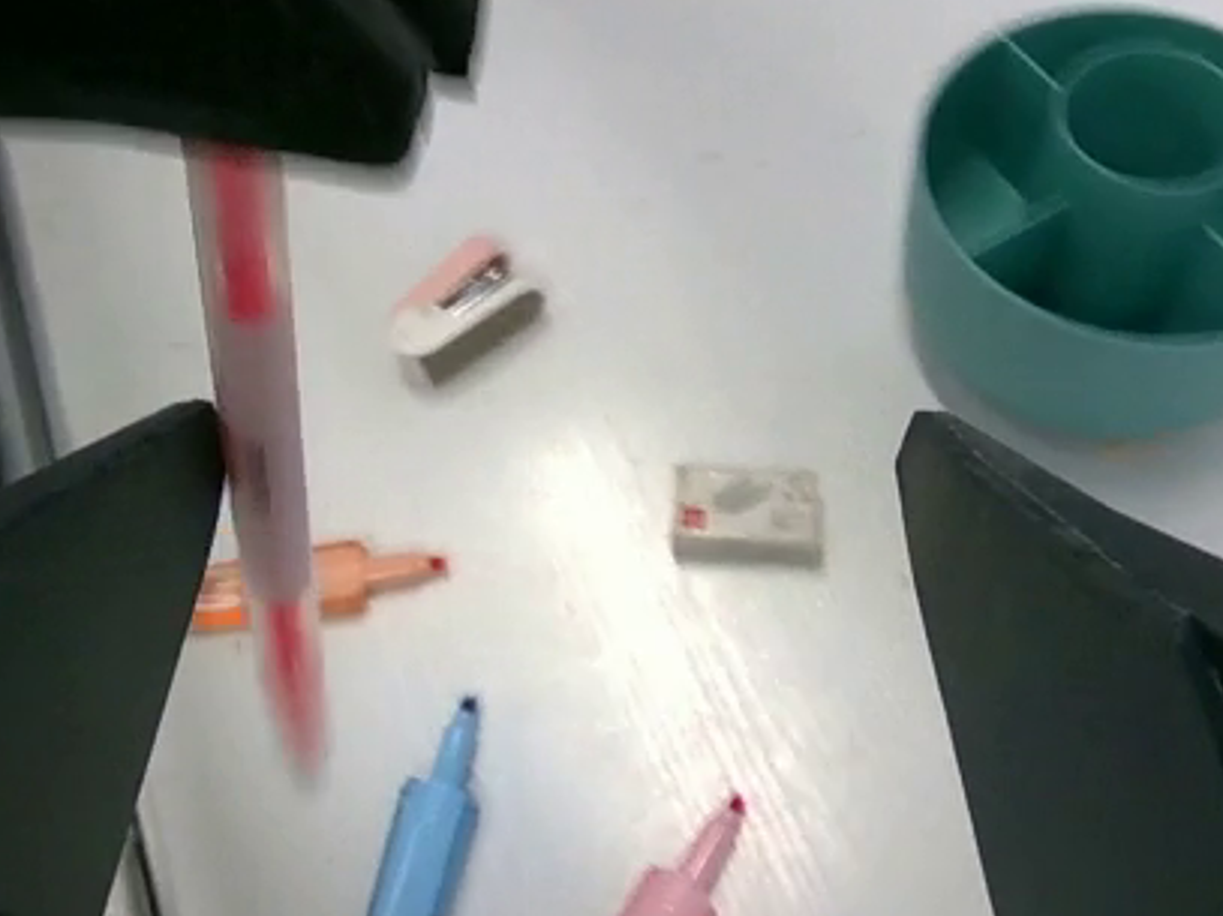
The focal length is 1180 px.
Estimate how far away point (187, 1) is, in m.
0.101
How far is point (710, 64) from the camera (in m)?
0.579
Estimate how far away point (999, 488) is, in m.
0.114
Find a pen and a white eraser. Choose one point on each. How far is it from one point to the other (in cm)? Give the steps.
Pen: at (434, 827), depth ≈ 39.5 cm
White eraser: at (734, 512), depth ≈ 43.8 cm
Offset in the image plane ≈ 14.4 cm
Depth offset = 43.8 − 39.5 = 4.3 cm
Distance = √(offset in the image plane² + depth offset²) = √(14.4² + 4.3²) = 15.0 cm
